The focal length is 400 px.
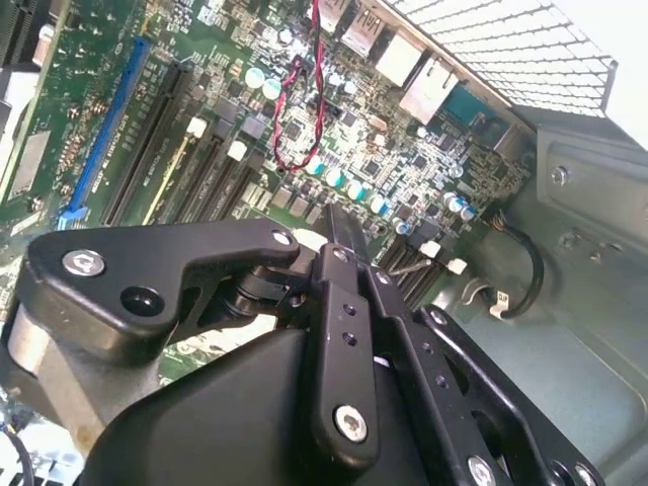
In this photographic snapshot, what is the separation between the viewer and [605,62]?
0.10m

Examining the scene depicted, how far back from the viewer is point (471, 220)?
0.23 metres

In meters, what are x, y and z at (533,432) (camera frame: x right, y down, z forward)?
(0.046, 0.042, 0.087)

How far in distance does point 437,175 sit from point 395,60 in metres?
0.07

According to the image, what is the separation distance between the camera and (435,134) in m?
0.21

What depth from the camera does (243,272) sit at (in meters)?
0.10

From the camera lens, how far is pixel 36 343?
6.6 centimetres

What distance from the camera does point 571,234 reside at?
18.2 centimetres

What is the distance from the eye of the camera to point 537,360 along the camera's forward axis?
0.585 ft

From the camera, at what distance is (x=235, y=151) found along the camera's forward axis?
0.603 ft

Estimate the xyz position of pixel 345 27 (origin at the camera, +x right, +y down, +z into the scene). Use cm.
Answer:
(1.0, -9.4, 17.4)

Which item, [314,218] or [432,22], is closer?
[432,22]

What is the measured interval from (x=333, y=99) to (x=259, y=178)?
0.180 feet

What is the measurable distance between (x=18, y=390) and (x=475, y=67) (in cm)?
17.5

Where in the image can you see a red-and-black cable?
(320, 105)

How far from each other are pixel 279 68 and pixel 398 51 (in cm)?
5.7

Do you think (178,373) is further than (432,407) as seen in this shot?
Yes

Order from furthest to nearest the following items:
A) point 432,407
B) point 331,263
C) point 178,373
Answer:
point 178,373, point 331,263, point 432,407
